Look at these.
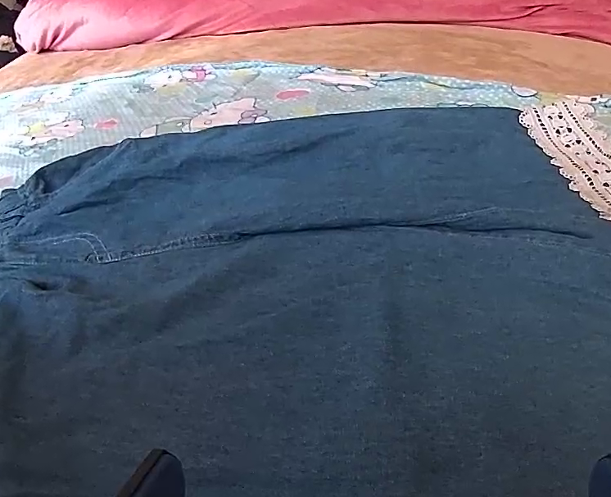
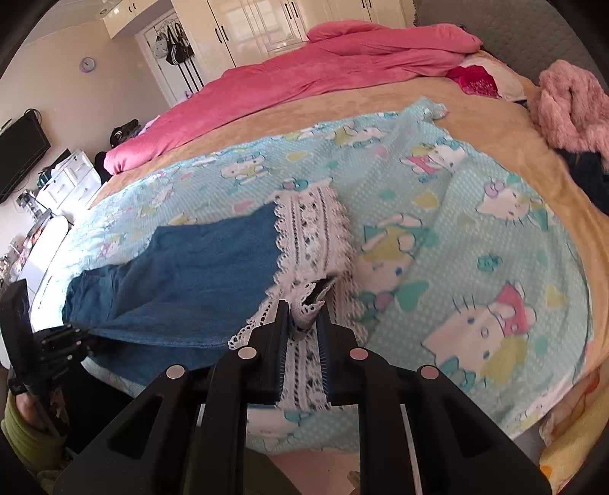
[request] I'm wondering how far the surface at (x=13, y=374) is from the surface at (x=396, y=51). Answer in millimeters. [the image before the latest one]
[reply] about 578 millimeters
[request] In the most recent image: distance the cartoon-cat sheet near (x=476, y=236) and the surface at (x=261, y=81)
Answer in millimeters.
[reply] about 835 millimeters
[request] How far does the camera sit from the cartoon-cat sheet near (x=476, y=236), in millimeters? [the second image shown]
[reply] about 187 millimeters
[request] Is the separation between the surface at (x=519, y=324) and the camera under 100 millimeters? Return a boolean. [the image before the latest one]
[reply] false
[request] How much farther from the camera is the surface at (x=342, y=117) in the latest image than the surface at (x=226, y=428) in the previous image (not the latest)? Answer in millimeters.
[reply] 272 millimeters
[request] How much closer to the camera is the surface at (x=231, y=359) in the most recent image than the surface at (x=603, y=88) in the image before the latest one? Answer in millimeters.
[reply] 444 millimeters
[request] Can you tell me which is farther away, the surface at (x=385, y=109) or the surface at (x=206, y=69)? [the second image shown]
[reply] the surface at (x=206, y=69)
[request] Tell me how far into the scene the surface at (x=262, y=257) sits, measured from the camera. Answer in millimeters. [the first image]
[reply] about 279 millimeters
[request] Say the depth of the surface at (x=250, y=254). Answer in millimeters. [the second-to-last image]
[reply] about 282 millimeters
